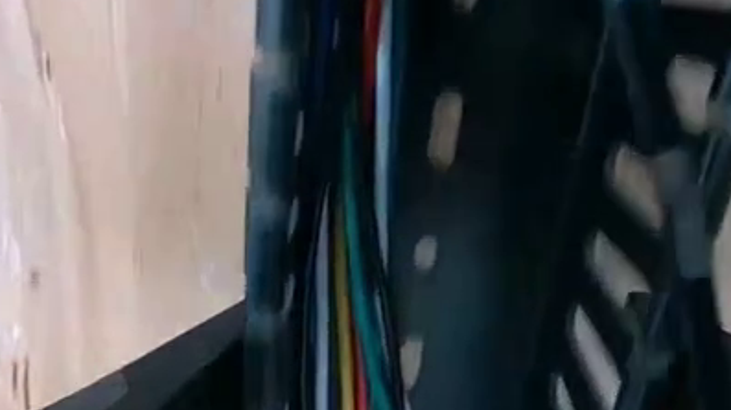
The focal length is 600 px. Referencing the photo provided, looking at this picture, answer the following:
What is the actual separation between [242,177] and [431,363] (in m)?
0.054

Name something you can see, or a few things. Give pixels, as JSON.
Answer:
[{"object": "cables", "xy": [359, 304]}]

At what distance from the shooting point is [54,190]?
0.395 ft

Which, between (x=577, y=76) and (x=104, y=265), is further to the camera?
(x=104, y=265)

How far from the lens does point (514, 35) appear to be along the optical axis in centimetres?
9.8

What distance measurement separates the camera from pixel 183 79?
11.1cm

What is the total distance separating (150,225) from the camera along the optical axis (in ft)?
0.402

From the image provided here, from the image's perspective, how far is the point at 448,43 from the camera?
10.0 centimetres

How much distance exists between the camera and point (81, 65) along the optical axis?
111mm

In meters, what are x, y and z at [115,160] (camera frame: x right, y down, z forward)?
(-0.049, -0.009, 0.118)

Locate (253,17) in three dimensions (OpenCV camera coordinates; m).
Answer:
(-0.020, -0.033, 0.106)

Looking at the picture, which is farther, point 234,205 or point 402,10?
point 234,205

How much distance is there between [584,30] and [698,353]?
5.2 cm

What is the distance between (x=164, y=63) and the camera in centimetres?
11.0

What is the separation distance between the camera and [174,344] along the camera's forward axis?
82mm
